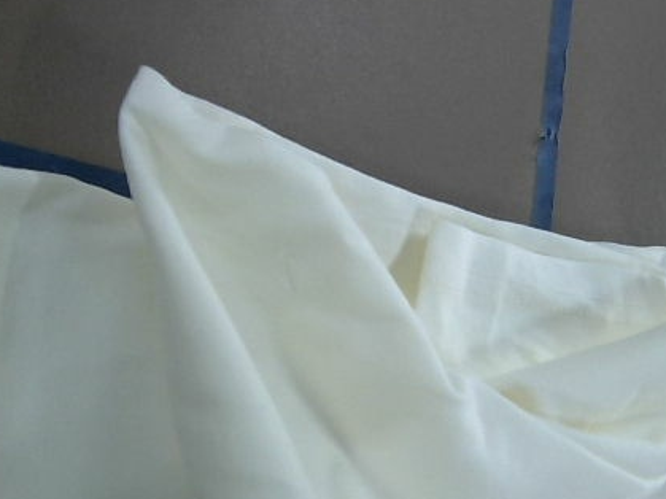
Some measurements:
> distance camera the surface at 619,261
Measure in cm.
27.5 centimeters, roughly.
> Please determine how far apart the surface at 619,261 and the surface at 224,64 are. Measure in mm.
Roughly 162 millimeters.
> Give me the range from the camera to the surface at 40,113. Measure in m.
0.188 meters, roughly.
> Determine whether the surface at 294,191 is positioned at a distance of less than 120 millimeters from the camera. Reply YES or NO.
NO
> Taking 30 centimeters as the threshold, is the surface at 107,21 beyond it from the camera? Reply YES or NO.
NO
